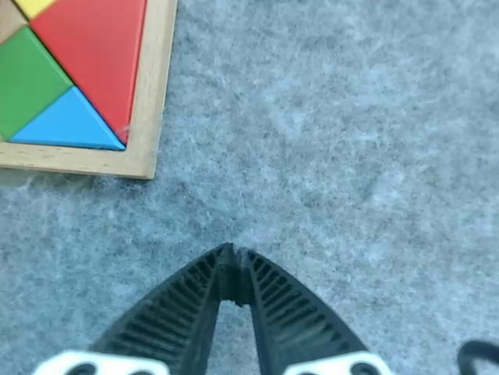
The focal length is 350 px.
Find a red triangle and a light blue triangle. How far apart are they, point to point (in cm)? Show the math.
Red triangle: at (92, 37), depth ≈ 14.2 cm
Light blue triangle: at (70, 123), depth ≈ 13.7 cm
Offset across the image ≈ 3.6 cm
Depth offset = 14.2 - 13.7 = 0.5 cm
Total distance = √(offset across the image² + depth offset²) = √(3.6² + 0.5²) = 3.6 cm
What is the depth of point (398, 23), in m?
0.143
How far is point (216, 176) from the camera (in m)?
0.140
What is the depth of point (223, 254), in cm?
11.8
